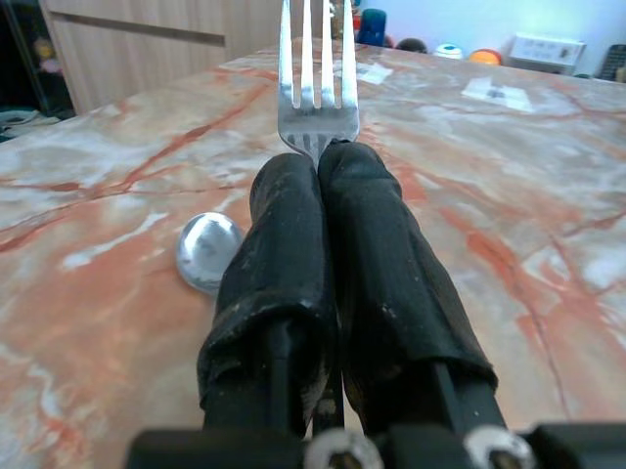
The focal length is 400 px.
What is the Euclidean distance between the fork @ <318, 119> and pixel <500, 316>? In the real scene, the fork @ <318, 119> and pixel <500, 316> are separated by 6.9 inches, point to point.
What is the Euclidean distance between pixel <543, 322> and pixel <544, 217>? In the real scene, pixel <543, 322> and pixel <544, 217> are separated by 4.8 inches, point to point.
What is the Euclidean distance between pixel <34, 139> and pixel <114, 426>? In the real scene, pixel <34, 139> and pixel <114, 426> are separated by 12.8 inches, point to point.
What is the Euclidean distance between pixel <205, 427> and pixel <250, 168>? In the real scene, pixel <205, 427> and pixel <250, 168> are separated by 11.7 inches, point to point.
how much farther is pixel <500, 316> compared to the fork @ <318, 119> The depth gap between the fork @ <318, 119> and the farther pixel <500, 316> is 4.4 inches.
